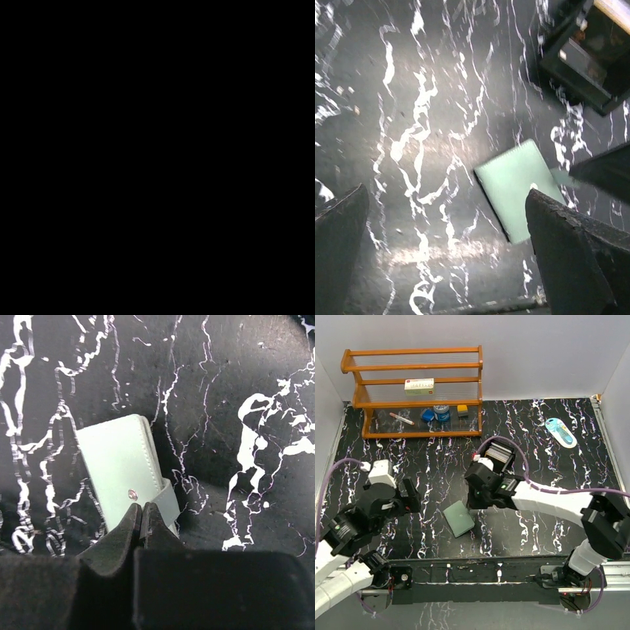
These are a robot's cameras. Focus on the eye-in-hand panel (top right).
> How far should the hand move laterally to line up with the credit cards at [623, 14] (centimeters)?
24 to the right
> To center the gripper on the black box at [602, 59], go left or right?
right
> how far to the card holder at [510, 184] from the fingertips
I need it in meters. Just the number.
0.22
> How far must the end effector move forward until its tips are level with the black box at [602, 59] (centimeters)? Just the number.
29
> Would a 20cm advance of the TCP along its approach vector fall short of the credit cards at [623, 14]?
Yes.
